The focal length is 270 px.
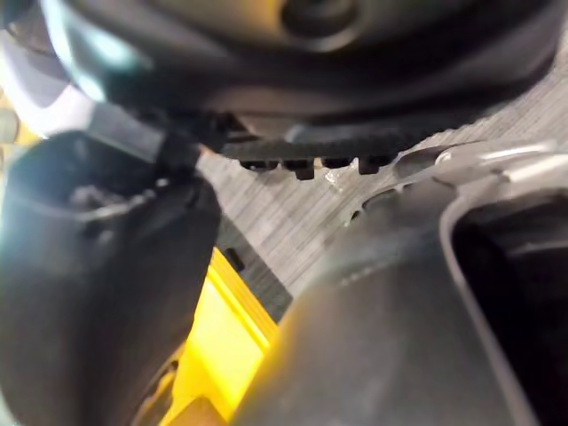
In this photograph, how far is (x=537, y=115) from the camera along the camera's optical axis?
17.10 inches

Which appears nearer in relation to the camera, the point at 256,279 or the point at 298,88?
the point at 298,88

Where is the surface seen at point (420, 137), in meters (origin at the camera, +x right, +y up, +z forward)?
(0.032, 0.020, 0.065)

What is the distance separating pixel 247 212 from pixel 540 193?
637mm

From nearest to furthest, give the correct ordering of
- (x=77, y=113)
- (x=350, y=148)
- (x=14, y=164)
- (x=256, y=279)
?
(x=14, y=164), (x=350, y=148), (x=77, y=113), (x=256, y=279)

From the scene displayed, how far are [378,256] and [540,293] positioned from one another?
0.046 meters

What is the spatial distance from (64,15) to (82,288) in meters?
0.040

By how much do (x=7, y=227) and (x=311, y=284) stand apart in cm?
6.6

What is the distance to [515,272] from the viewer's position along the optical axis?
7.6cm

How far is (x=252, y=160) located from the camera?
0.280 feet

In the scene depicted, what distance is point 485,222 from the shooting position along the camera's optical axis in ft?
0.224

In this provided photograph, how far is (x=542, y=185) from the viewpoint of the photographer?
0.082 metres

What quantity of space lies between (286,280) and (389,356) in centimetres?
63.5

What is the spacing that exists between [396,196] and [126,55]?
3.96 inches

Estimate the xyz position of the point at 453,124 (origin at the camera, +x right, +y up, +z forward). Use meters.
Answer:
(0.036, 0.021, 0.058)

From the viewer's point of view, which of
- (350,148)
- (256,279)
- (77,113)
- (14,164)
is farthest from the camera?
(256,279)

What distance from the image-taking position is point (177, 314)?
0.061 m

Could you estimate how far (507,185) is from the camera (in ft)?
0.266

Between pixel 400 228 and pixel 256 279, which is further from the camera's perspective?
pixel 256 279

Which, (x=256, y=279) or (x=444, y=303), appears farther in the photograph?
(x=256, y=279)

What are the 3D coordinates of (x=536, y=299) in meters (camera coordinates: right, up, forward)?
(0.067, -0.022, 0.071)

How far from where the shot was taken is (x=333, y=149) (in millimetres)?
70

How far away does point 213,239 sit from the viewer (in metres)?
0.065
